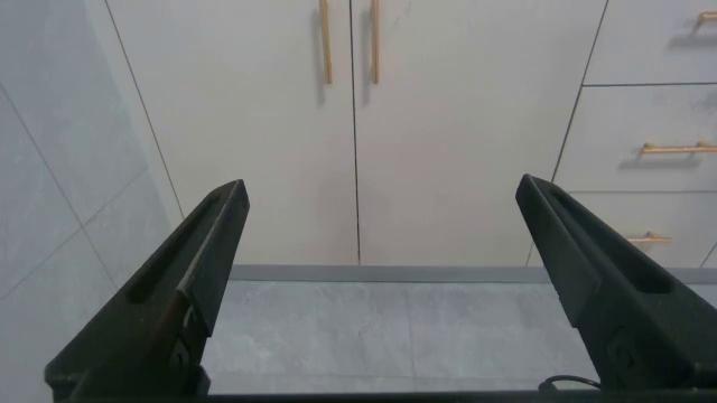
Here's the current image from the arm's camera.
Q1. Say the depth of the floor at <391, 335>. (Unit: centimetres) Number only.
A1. 90.6

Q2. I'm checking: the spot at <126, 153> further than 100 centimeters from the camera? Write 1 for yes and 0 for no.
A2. 0

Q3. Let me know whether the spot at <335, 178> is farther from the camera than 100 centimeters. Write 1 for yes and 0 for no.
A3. 0

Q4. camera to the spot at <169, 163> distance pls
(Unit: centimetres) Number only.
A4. 77.9

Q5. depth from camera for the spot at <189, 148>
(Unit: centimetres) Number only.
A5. 75.5

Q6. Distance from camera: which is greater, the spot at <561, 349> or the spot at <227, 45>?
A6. spot at <561, 349>

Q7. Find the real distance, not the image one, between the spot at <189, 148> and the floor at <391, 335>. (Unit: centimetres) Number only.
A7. 63.8

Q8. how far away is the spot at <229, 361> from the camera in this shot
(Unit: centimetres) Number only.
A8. 86.6

